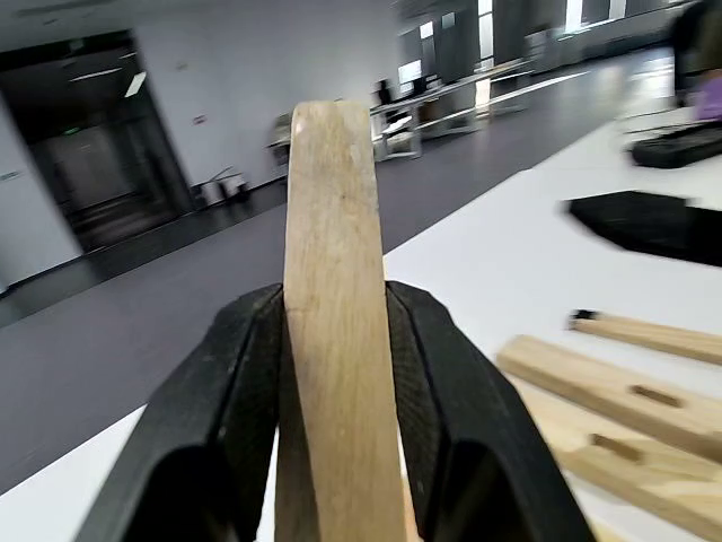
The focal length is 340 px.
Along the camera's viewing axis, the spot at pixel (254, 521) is 7 centimetres out.
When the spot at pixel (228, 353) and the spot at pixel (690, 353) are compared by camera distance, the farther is the spot at pixel (690, 353).
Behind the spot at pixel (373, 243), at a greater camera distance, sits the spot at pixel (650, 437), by 13 centimetres.
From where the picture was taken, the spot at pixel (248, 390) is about 6 centimetres away.
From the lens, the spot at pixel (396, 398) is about 8 centimetres away.
